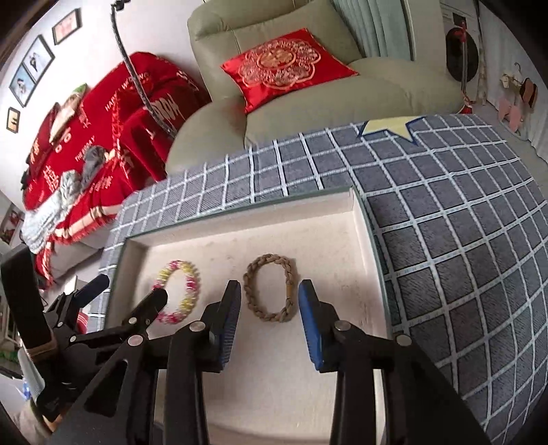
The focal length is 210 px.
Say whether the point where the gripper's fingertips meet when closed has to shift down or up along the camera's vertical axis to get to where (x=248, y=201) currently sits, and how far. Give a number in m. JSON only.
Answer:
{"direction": "up", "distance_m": 0.073}

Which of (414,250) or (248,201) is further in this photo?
(248,201)

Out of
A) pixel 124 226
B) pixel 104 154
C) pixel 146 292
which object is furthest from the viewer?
pixel 104 154

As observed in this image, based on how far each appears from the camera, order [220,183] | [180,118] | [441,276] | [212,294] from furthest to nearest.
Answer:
1. [180,118]
2. [220,183]
3. [212,294]
4. [441,276]

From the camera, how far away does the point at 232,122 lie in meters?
0.57

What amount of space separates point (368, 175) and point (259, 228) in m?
0.13

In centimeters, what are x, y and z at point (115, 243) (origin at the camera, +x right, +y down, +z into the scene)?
(-27.4, 1.8, 30.7)

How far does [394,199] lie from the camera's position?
0.18 metres

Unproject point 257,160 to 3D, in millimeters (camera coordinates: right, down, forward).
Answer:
(-15, -103, 282)

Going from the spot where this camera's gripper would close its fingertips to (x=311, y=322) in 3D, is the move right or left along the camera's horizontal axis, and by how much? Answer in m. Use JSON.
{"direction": "right", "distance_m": 0.018}

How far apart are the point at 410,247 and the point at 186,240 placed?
0.24 m

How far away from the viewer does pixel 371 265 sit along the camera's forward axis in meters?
0.14

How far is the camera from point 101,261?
0.30 metres

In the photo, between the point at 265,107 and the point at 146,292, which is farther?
the point at 265,107

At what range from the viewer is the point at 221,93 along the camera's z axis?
0.81 meters

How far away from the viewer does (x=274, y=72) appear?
55.7cm

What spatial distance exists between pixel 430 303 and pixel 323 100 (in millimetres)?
550

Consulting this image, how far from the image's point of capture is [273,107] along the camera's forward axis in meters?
0.56

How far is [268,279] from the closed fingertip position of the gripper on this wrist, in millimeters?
53

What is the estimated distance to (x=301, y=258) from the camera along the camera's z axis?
0.598ft

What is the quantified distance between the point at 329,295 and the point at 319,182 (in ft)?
0.41

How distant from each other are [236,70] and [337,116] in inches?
20.07

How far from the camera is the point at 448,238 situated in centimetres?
14.1

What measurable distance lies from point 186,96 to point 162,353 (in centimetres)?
128.6

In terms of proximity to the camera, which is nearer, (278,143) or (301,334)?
(301,334)

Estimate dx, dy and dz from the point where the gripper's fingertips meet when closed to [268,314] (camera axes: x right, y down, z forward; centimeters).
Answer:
(-0.1, 2.9, 3.5)

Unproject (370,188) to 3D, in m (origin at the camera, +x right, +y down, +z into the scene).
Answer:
(0.105, -0.047, 0.197)
